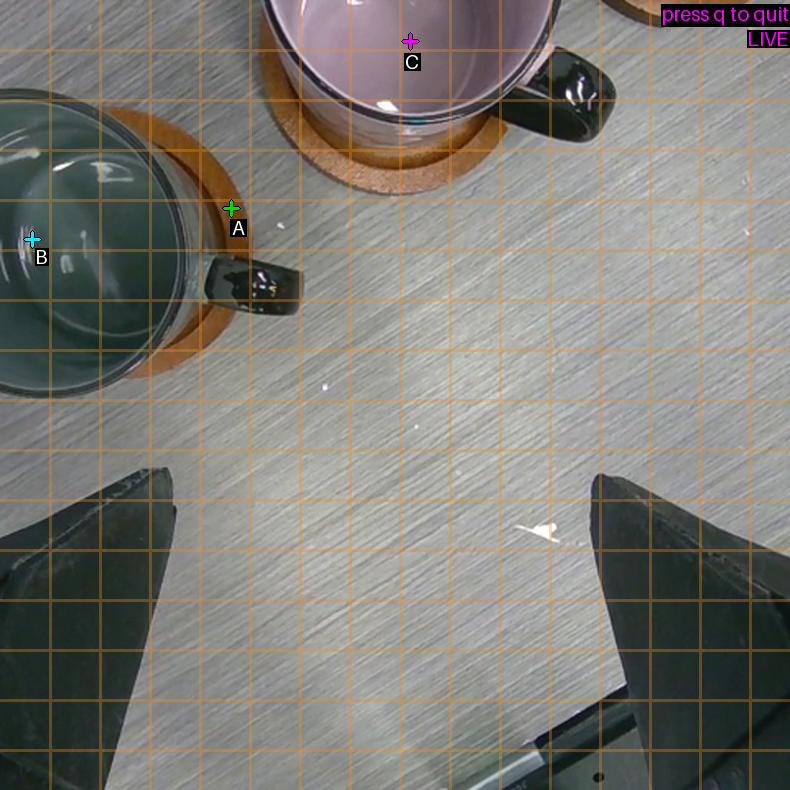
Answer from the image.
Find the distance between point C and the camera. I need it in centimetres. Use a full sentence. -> Point C has a depth from the camera of 28 cm.
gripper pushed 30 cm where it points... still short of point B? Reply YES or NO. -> NO
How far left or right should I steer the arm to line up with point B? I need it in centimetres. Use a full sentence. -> To be in line with point B, the fingertips should slide 14 cm left.
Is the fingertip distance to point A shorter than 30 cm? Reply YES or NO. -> YES
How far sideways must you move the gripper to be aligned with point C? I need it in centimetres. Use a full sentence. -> The left/right gap between the gripper fingers and point C measures 1 cm right.
